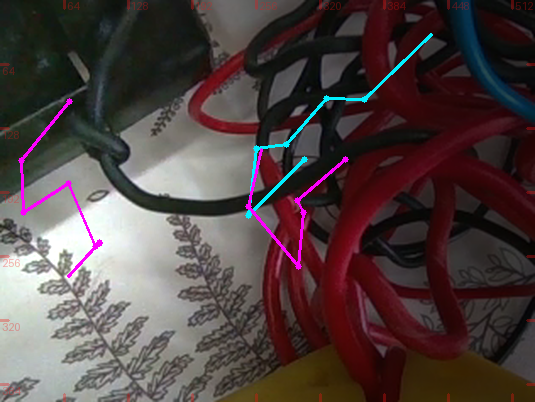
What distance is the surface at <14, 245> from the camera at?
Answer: Its depth is about 4.3 inches.
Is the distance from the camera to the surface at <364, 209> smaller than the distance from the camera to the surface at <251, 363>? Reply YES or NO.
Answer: YES.
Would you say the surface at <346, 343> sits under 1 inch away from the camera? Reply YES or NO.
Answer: NO.
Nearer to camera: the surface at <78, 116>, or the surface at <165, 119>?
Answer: Closer: the surface at <78, 116>
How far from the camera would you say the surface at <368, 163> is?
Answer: 3.2 inches from the camera.
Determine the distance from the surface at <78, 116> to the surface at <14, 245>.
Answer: Just about 1.3 inches.
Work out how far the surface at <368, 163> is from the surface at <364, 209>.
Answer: Close to 0.4 inches.
